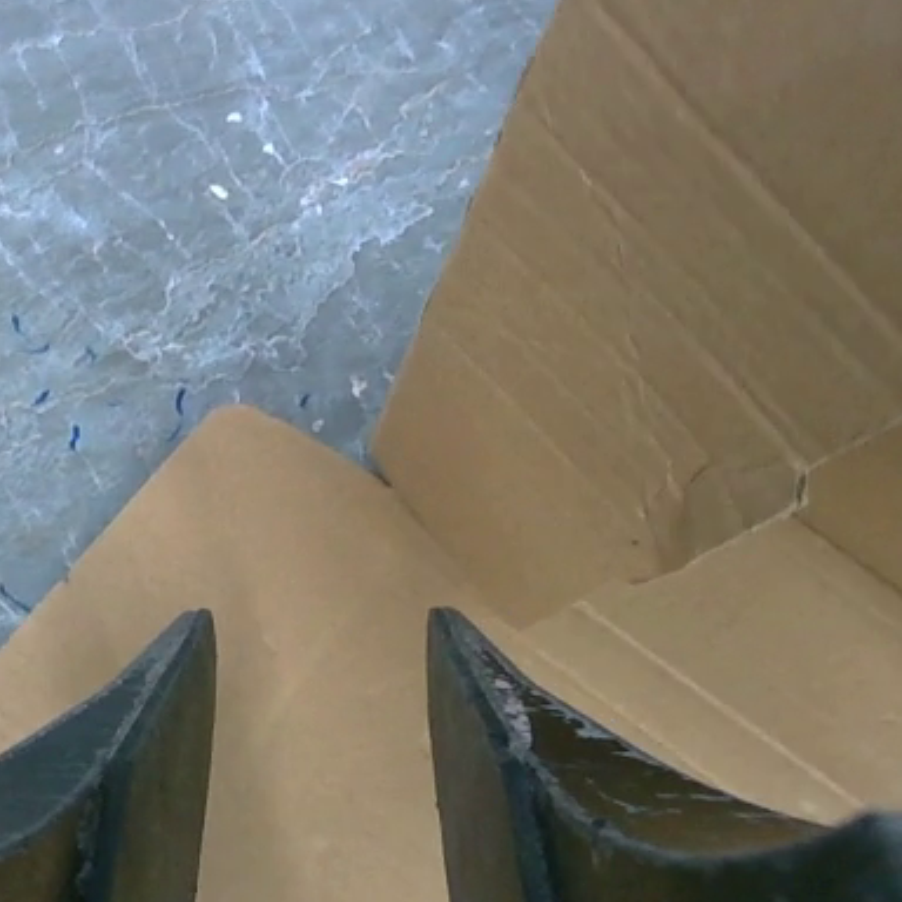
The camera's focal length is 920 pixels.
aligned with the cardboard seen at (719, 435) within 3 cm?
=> no
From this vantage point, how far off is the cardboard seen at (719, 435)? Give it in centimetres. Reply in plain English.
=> The z-distance from the camera to the cardboard seen at (719, 435) is 12.0 cm.
